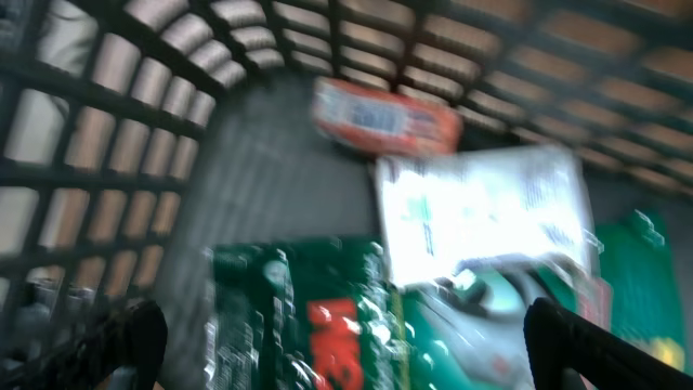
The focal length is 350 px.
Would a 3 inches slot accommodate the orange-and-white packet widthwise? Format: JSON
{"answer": true}
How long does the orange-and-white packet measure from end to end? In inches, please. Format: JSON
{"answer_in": 3.0}
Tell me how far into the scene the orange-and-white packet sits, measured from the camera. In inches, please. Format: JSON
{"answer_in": 7.1}
